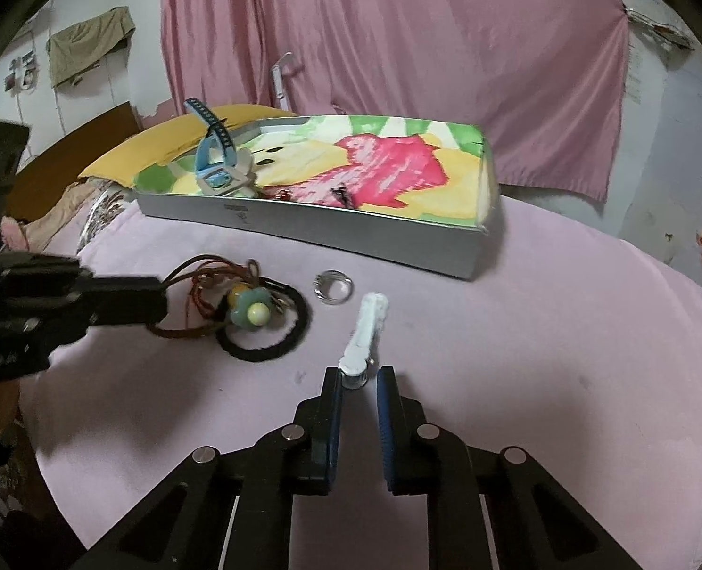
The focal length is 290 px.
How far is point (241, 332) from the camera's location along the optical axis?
14.9cm

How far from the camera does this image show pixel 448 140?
0.310 meters

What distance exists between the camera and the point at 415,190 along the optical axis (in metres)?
0.246

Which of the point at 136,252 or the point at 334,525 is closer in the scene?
the point at 334,525

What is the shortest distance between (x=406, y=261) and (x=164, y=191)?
0.293 metres

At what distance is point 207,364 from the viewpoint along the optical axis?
0.135m

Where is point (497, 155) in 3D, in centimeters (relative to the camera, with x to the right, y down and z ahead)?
(62.5, -57.1, 104.8)

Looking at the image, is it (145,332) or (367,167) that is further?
(367,167)

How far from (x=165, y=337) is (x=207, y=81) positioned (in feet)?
6.197

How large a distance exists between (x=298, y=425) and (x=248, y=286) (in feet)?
0.295

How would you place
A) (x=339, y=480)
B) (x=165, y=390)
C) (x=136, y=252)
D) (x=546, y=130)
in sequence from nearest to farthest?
(x=339, y=480) < (x=165, y=390) < (x=136, y=252) < (x=546, y=130)

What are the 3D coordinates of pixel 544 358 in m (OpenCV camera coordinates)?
(0.105, 0.038, 0.128)

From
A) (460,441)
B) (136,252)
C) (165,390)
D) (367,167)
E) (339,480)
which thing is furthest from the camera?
(367,167)

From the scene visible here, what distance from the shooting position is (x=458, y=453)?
65mm

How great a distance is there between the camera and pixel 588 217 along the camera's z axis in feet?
3.309

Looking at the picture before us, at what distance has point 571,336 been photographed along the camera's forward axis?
13.6cm

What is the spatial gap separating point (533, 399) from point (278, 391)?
12.4 cm

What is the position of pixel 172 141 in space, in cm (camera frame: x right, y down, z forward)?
(-41.7, -34.5, 52.4)

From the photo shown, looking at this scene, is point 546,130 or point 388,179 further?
point 546,130

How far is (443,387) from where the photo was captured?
12.3 cm

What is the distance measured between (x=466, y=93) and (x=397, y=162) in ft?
3.232

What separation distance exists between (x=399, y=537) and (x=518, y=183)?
1.350 m

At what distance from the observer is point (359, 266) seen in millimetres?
181
